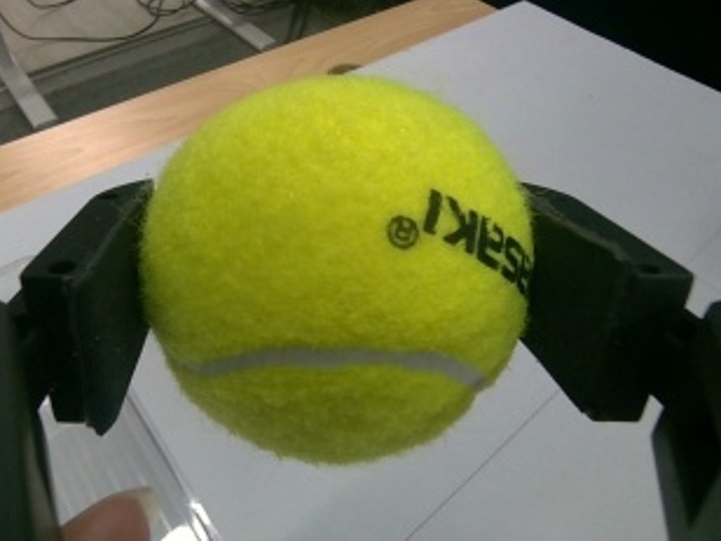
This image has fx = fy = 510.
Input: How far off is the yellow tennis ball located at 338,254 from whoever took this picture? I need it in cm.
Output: 7.6cm.
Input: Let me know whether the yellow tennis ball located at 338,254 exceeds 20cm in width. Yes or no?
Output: No.
